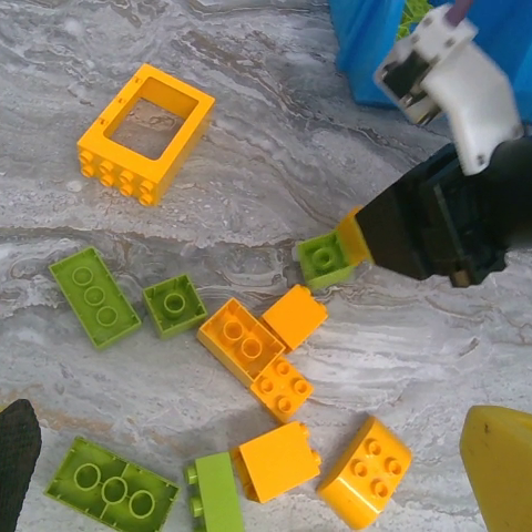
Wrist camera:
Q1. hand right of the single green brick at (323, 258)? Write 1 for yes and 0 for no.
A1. 0

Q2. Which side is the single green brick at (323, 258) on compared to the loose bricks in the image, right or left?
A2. Right.

